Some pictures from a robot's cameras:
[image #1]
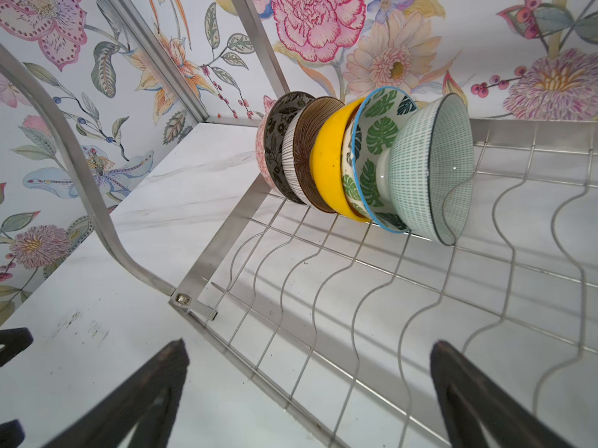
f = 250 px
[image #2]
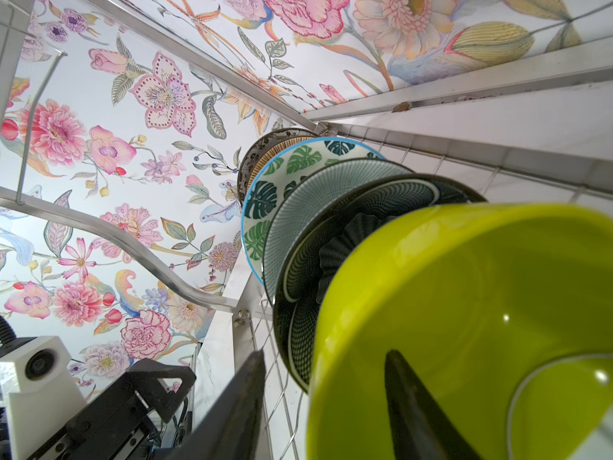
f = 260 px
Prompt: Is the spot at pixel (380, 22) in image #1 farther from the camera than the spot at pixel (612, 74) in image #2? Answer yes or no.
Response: Yes

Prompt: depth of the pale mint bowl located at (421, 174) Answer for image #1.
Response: About 6 inches

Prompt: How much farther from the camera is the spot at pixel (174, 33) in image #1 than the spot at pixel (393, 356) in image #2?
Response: 17 inches

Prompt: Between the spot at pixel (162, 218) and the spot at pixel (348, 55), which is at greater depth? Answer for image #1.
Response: The spot at pixel (162, 218)

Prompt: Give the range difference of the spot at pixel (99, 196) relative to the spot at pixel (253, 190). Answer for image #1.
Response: About -5 inches

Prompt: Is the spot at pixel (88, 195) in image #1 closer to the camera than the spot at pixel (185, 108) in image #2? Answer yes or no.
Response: Yes

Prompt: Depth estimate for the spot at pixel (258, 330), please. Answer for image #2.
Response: About 14 inches

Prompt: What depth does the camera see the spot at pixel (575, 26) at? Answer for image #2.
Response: About 6 inches

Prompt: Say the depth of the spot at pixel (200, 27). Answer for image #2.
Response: About 20 inches

